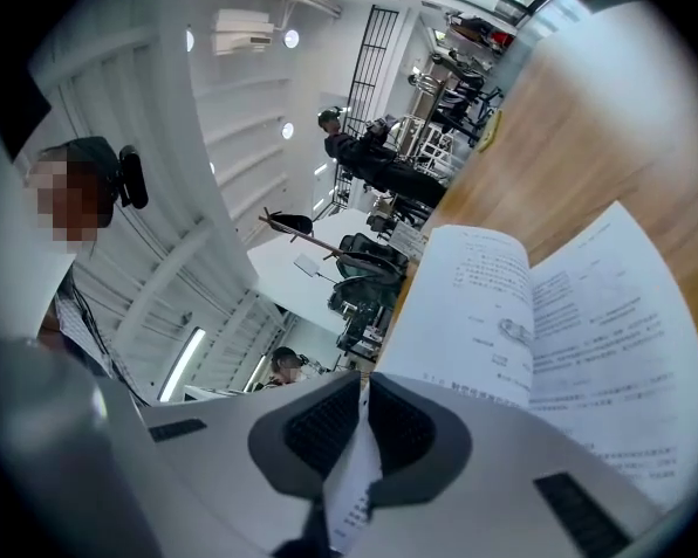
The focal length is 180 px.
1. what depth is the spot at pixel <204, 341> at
2.6 m
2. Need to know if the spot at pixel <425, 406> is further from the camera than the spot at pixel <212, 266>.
nope
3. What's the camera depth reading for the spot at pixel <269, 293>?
3.3 m
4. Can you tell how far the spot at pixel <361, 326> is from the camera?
1.6 m
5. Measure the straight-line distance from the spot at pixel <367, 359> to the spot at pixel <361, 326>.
1.0 m
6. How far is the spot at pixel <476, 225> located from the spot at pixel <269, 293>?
3.5 m
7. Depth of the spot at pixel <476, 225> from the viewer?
0.3 m
